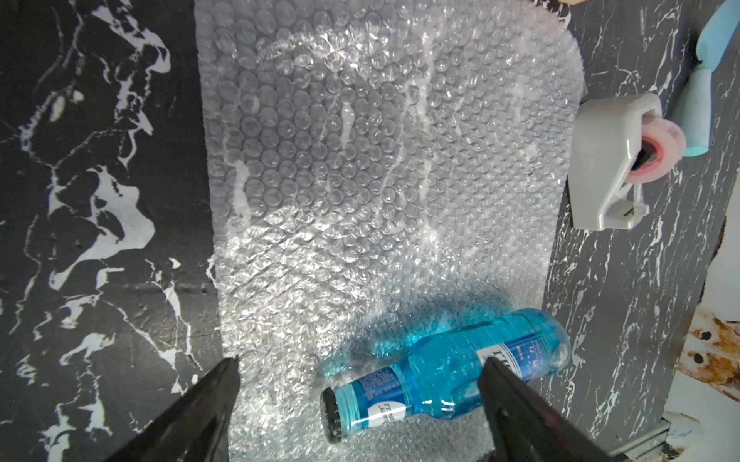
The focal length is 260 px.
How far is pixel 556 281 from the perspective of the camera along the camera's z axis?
286 millimetres

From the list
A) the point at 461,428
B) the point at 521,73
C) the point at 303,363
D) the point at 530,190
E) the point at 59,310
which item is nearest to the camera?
the point at 59,310

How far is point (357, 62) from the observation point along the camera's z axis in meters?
0.157

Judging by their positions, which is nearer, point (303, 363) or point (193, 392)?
point (193, 392)

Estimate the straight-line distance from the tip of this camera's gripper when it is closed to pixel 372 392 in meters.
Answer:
0.091

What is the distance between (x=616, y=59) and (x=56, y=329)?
474 millimetres

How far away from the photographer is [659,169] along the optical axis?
0.222 metres

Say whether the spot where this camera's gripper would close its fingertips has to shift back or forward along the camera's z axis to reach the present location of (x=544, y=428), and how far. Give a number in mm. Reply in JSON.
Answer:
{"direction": "back", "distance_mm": 31}

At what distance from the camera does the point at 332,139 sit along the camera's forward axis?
160mm

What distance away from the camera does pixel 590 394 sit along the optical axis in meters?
0.370

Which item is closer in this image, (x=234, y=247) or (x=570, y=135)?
(x=234, y=247)

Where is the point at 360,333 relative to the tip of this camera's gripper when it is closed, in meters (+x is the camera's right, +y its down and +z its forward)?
(0.000, 0.024, 0.096)

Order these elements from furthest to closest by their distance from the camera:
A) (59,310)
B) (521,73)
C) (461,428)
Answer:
1. (461,428)
2. (521,73)
3. (59,310)

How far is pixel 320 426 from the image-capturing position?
0.192 metres

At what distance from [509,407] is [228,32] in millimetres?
188

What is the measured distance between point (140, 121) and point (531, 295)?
1.097ft

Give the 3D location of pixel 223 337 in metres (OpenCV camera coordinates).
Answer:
(-0.081, 0.062, 0.154)

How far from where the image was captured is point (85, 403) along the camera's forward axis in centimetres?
13.3

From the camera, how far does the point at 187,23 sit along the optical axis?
4.84 inches

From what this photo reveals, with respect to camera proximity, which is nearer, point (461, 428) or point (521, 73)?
point (521, 73)

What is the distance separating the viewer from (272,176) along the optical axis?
5.90 inches

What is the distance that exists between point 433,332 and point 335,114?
181mm

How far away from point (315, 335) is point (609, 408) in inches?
20.47

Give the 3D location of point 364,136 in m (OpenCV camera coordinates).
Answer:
(0.002, -0.055, 0.168)

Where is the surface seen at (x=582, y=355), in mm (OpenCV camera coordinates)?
(294, 160, 341)

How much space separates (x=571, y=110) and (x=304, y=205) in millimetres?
262

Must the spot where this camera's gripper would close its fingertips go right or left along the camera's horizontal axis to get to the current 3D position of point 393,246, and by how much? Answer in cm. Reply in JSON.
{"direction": "right", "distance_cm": 2.4}
